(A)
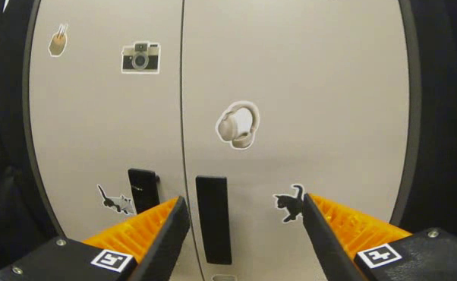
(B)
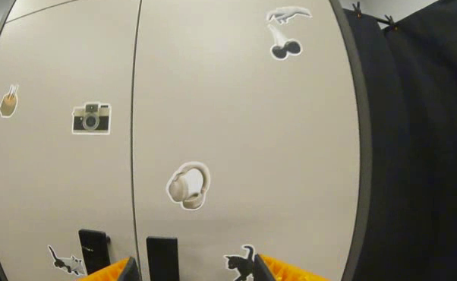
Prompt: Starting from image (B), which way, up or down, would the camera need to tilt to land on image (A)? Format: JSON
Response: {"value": "down"}

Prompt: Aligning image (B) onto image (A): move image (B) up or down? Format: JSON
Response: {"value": "up"}

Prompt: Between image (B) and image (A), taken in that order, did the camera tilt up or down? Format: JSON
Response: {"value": "down"}

